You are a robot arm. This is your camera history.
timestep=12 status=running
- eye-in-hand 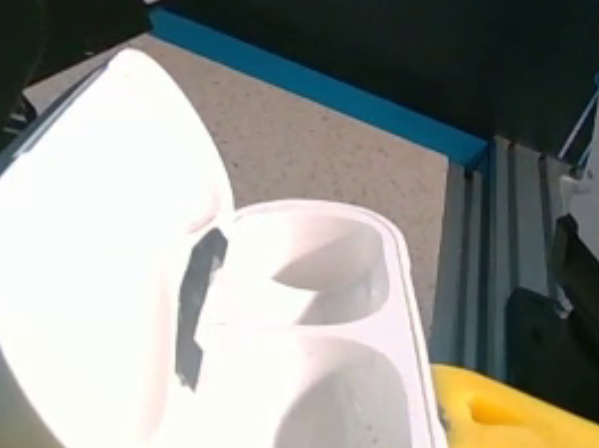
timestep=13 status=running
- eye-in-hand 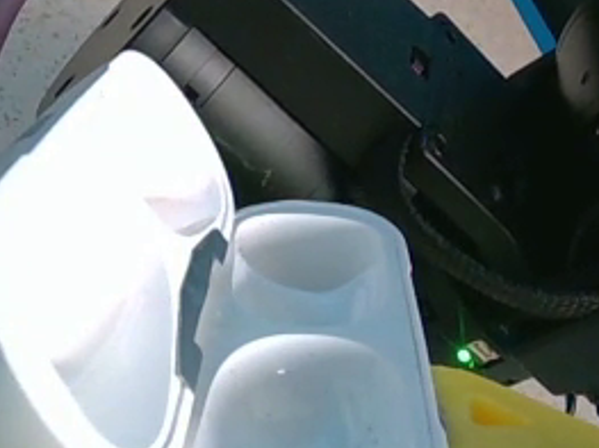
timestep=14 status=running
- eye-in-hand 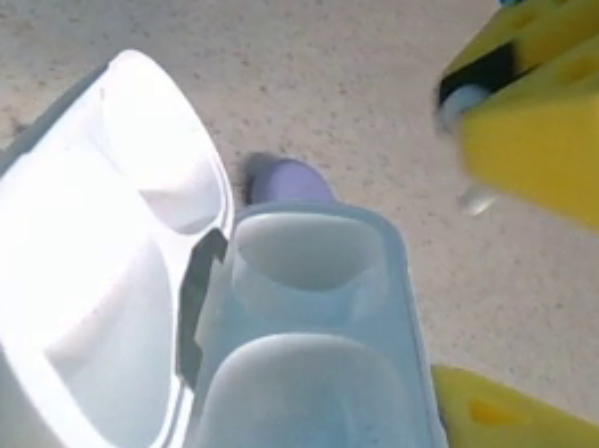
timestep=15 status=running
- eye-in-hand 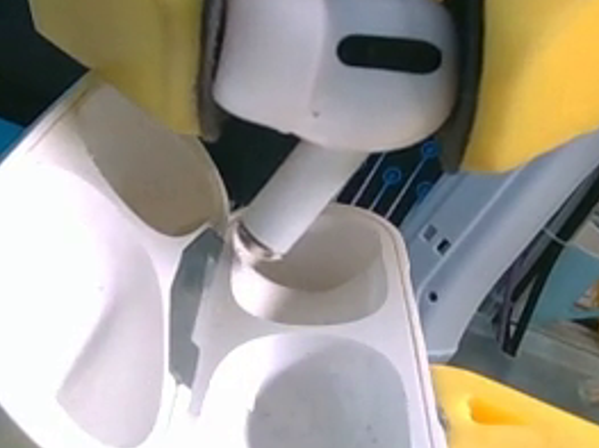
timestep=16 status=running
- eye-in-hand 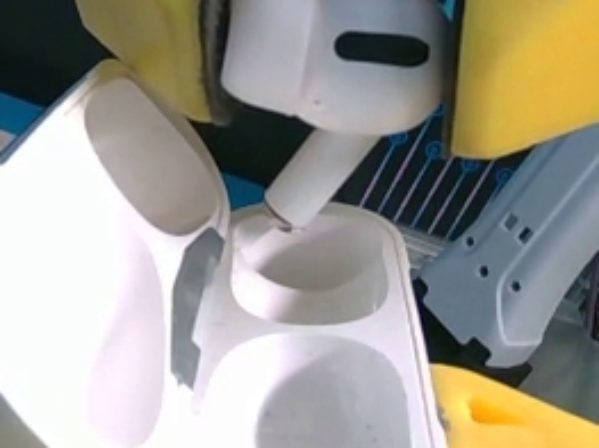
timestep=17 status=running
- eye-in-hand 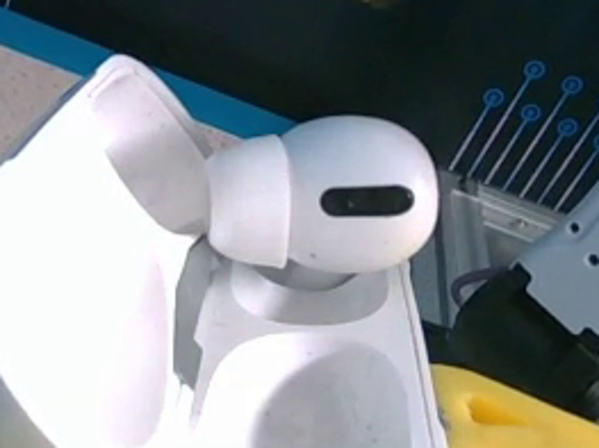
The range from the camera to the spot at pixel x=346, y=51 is 759 millimetres.
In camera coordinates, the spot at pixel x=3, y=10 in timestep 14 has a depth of 370 millimetres.
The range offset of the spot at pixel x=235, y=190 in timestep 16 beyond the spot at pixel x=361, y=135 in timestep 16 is 721 millimetres.
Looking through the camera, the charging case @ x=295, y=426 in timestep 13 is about 72 millimetres away.
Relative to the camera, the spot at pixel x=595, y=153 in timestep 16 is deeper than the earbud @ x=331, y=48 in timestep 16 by 362 millimetres.
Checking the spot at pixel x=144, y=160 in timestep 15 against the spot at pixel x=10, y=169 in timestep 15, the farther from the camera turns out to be the spot at pixel x=144, y=160 in timestep 15.
